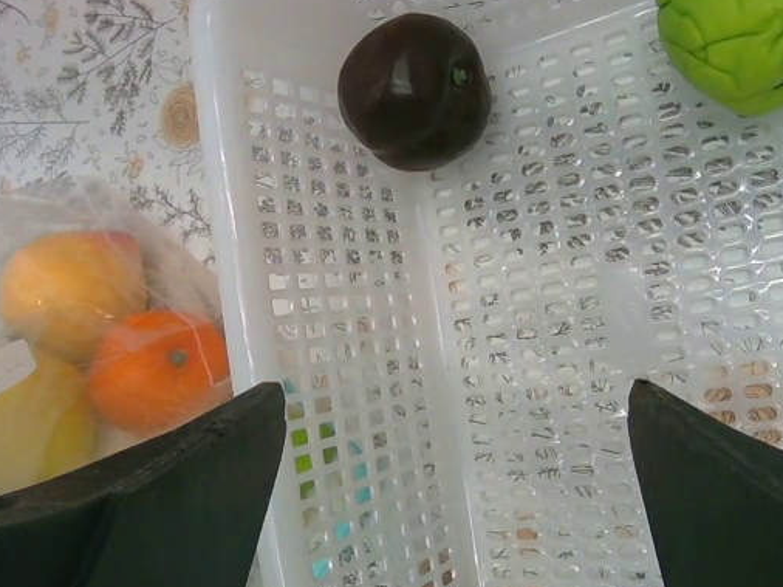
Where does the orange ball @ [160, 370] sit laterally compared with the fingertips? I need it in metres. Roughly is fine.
Left 0.16 metres.
